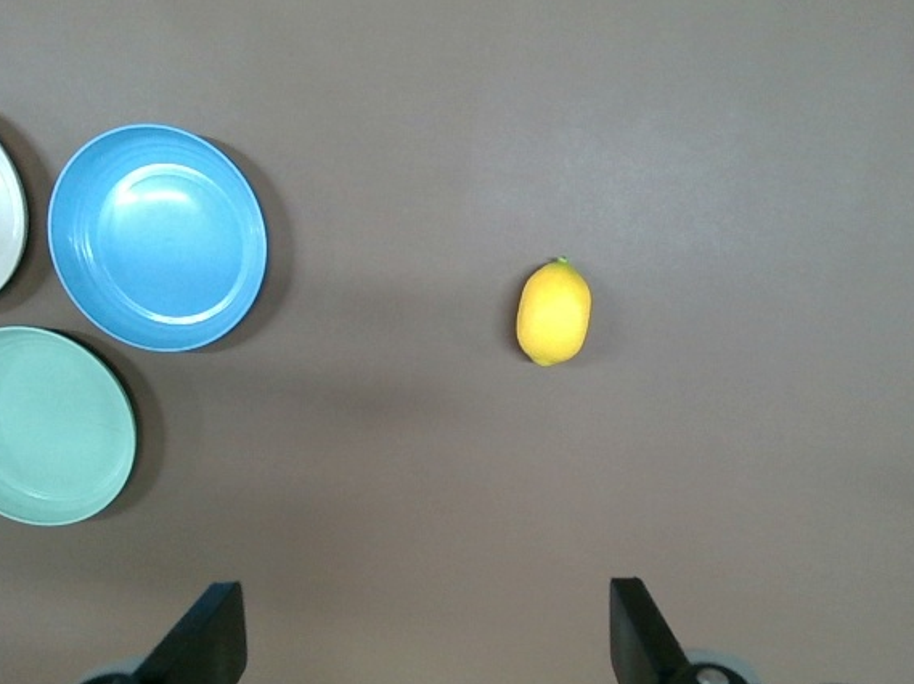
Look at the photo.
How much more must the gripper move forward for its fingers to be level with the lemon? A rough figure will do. about 35 centimeters
